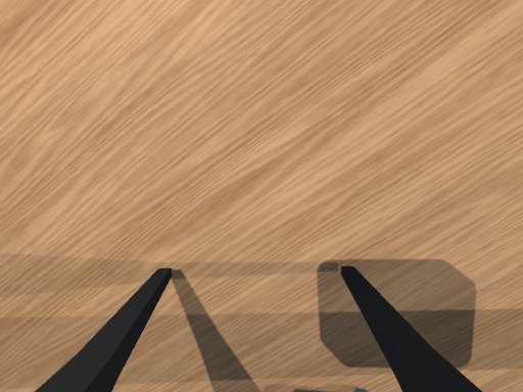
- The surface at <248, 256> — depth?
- 0.154 metres
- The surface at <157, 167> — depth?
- 0.142 metres
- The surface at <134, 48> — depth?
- 0.128 metres
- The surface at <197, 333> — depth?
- 0.167 metres
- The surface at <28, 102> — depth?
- 0.136 metres
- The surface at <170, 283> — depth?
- 0.159 metres
